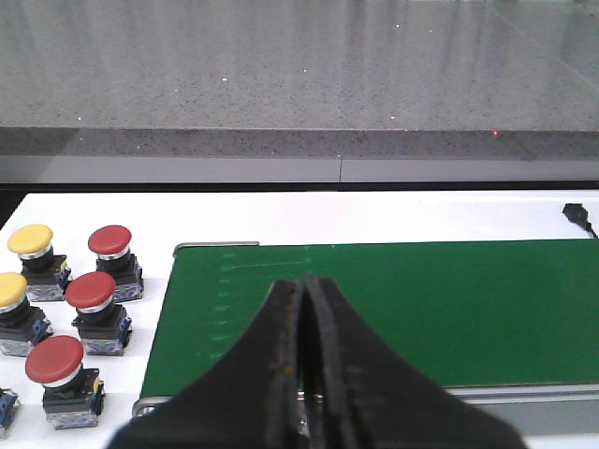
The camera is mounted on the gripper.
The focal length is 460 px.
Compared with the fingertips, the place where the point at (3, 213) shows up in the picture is higher.
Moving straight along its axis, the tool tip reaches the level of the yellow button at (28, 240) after 29.5 cm.
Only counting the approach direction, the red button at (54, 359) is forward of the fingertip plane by 17.5 cm.
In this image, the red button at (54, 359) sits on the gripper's left.
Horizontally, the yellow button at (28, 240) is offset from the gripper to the left.
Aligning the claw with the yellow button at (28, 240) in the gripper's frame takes 24.5 cm to the left and 10.9 cm down.
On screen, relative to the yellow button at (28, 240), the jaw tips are lower.
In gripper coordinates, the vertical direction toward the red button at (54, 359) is down.
